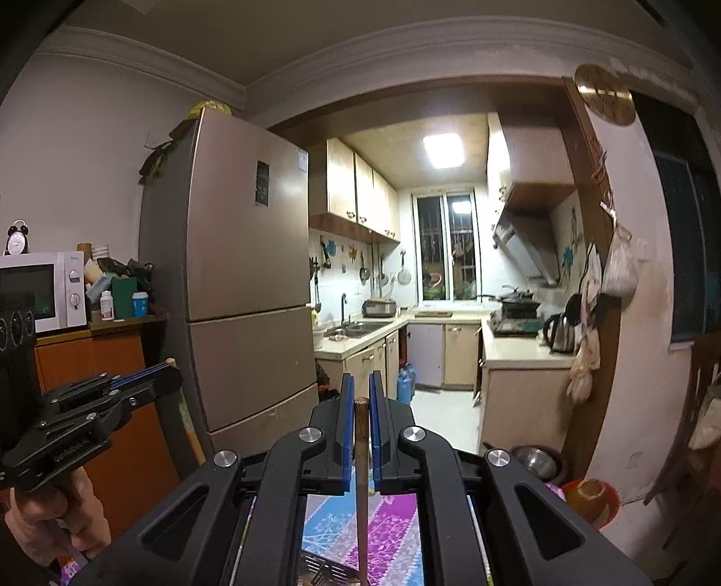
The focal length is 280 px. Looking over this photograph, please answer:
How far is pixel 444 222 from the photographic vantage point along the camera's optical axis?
3.16 m

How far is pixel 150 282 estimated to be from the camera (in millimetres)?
855

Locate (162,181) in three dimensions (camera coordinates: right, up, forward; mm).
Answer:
(-751, 479, 788)

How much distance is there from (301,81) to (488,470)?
183.2 centimetres

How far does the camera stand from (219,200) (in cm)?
74.0

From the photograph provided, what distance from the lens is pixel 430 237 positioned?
127.44 inches

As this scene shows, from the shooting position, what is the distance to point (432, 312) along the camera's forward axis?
304.3 cm

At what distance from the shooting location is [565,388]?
106.8 cm

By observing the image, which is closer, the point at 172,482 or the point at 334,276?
the point at 172,482

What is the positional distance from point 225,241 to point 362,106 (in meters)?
0.96

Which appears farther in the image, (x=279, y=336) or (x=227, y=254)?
(x=279, y=336)

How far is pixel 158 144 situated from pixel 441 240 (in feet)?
9.91

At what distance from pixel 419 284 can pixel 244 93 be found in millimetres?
2772

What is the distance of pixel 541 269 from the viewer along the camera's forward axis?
62.46 inches

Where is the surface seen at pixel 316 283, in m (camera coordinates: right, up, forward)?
(-0.359, 0.195, 2.314)

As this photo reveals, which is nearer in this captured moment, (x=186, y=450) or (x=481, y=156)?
(x=186, y=450)

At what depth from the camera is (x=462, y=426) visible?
2008 millimetres

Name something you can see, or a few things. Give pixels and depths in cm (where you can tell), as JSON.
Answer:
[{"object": "orange cabinet", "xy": [141, 443], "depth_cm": 66.2}, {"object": "metal bowl", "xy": [538, 460], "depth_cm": 103.6}, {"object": "microwave", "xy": [43, 293]}, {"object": "holder", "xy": [326, 570]}]
